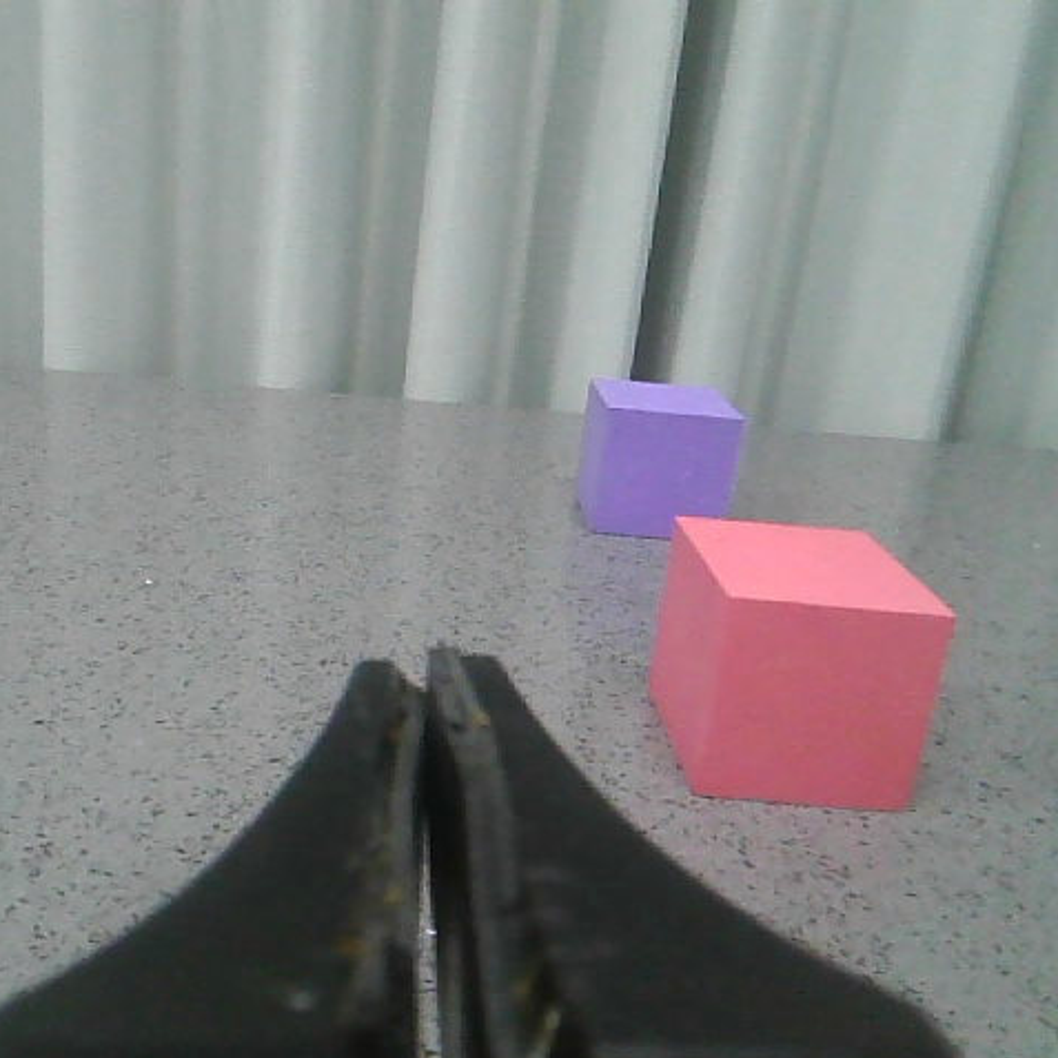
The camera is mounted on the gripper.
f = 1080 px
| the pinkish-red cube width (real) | 3.3 inches |
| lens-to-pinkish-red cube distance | 11.3 inches |
